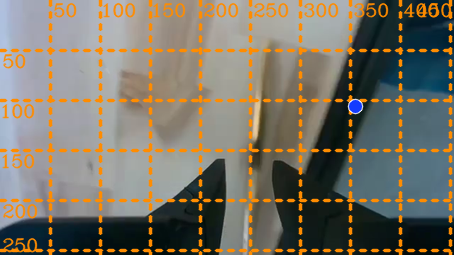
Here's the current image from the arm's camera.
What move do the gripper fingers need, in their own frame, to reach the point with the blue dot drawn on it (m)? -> right by 0.051 m, up by 0.028 m and forward by 0.012 m
